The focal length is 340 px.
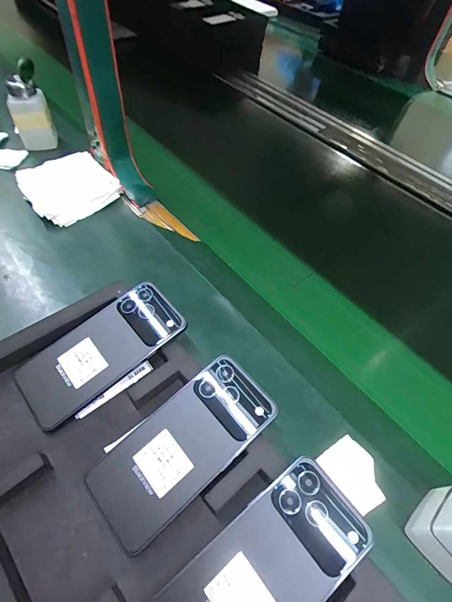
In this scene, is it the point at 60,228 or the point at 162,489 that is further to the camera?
the point at 60,228

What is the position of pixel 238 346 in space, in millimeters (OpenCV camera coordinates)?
(14, 51, 375)

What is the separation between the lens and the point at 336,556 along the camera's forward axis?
0.242 meters

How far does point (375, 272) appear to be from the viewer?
634 mm

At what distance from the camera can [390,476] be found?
316 millimetres

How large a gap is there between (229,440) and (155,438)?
64 millimetres

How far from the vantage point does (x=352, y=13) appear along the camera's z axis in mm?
1006

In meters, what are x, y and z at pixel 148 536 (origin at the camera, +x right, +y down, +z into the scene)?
(-0.060, 0.181, 0.258)

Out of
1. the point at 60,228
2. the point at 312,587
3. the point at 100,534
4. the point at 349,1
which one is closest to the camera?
the point at 312,587

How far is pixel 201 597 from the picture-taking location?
0.236m

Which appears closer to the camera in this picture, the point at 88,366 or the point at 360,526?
the point at 360,526

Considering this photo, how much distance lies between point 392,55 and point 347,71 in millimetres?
134

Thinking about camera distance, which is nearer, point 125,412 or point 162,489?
point 162,489

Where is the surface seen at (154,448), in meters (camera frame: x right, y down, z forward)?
(-0.061, 0.126, 0.285)

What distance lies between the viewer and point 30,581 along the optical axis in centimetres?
24.5

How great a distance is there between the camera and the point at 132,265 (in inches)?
17.27

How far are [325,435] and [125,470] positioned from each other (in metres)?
0.189

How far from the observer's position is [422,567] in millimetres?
274

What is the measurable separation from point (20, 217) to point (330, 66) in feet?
3.745

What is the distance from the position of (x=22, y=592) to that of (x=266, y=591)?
175 mm

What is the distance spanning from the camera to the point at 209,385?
12.01 inches

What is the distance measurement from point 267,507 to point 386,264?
0.510 meters

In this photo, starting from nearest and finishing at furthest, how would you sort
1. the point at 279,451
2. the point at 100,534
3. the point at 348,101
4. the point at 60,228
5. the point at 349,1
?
1. the point at 100,534
2. the point at 279,451
3. the point at 60,228
4. the point at 349,1
5. the point at 348,101
